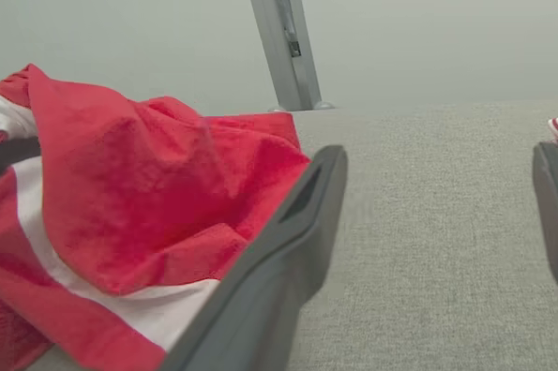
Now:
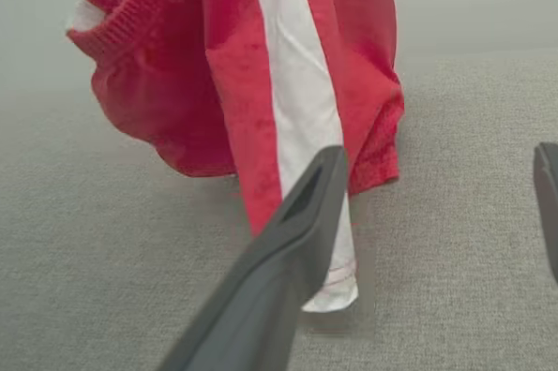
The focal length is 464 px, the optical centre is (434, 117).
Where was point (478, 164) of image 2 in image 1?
[398, 232]
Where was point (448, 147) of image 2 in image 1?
[370, 213]
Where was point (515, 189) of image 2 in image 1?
[431, 260]
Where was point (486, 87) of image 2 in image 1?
[415, 146]
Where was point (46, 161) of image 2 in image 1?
out of view
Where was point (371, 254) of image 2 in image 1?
hidden
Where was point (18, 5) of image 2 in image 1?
out of view
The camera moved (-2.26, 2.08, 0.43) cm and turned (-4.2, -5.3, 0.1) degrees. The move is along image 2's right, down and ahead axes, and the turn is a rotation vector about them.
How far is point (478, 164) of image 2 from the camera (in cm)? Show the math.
In image 1: (398, 232)
Lens distortion: small
With the camera's turn undone = (398, 232) rotated by (4.2, 5.3, -0.1) degrees = (441, 196)
Disparity in x = 441 - 478 = -37 px
Pixels from centre = 441 - 434 = 7 px
Depth = (focal length * move right - pixels from centre * move ahead) / disparity = (464 * (-2.26) - 7 * 0.43) / (-37) = (-1048.64 - 3.01) / (-37) = -1051.65 / (-37) = 28.4 cm
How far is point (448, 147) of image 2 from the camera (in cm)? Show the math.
In image 1: (370, 213)
Lens distortion: small
With the camera's turn undone = (370, 213) rotated by (4.2, 5.3, -0.1) degrees = (414, 177)
Disparity in x = 414 - 448 = -34 px
Pixels from centre = 414 - 434 = -20 px
Depth = (focal length * move right - pixels from centre * move ahead) / disparity = (464 * (-2.26) - (-20) * 0.43) / (-34) = (-1048.64 - (-8.6)) / (-34) = -1040.04 / (-34) = 30.6 cm
